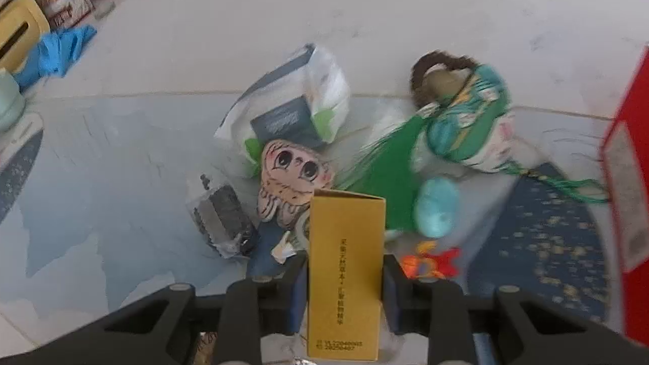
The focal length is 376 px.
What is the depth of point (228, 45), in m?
0.398
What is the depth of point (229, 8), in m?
0.452
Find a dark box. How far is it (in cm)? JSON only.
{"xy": [226, 218], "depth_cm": 22.9}
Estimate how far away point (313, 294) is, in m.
0.130
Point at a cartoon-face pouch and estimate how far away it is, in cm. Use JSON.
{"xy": [294, 175], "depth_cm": 24.3}
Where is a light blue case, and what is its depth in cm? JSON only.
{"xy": [438, 208], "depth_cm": 22.2}
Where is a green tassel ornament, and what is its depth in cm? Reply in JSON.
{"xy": [455, 125], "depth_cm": 22.3}
